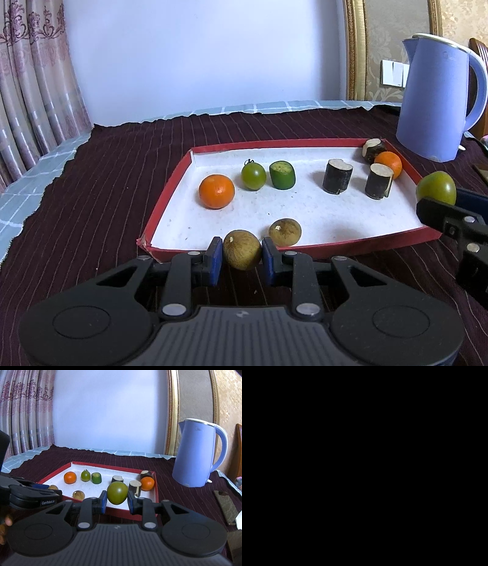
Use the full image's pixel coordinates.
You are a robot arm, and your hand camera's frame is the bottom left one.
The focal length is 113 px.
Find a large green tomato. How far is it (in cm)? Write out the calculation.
Pixel: (117, 493)
Endpoints: (117, 481), (117, 505)
Size in pixels = 505 - 481 = 24 px
Physical size ≈ 3.0 cm
Distance = focal length * physical size / size in pixels = 113 * 3.0 / 24 = 14.1 cm
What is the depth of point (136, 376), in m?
0.684
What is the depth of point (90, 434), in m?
1.011
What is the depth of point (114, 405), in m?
0.842
